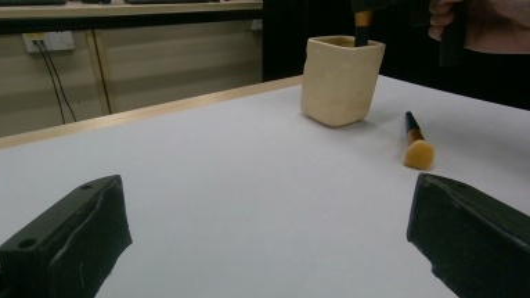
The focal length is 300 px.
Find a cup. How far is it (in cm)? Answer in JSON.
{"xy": [341, 67], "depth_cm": 37.3}
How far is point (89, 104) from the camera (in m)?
1.40
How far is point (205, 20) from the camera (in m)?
1.17
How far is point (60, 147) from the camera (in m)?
0.36
